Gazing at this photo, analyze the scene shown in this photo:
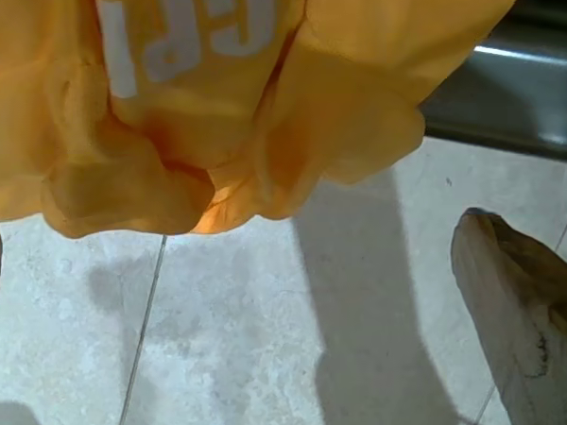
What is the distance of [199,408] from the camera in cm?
58.6

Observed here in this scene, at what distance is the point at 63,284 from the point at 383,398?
327mm

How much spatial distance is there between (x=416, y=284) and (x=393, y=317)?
0.037 m

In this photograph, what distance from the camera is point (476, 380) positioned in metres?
0.610

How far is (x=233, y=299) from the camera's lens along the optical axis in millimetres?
567

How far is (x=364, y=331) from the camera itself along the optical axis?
1.934 feet

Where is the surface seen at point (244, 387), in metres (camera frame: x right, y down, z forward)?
(-0.039, 0.171, 0.588)

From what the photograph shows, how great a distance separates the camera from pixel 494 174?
0.564 meters

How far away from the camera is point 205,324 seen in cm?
56.9

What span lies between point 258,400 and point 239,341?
0.219ft

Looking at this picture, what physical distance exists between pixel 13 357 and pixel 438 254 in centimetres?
40.8

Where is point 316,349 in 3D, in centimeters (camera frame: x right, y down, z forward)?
(2.9, 13.2, 58.8)

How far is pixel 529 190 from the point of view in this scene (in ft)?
1.874

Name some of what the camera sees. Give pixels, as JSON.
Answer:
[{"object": "hanging yellow-orange cloth garment", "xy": [176, 62]}]

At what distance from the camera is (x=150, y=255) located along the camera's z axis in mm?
547
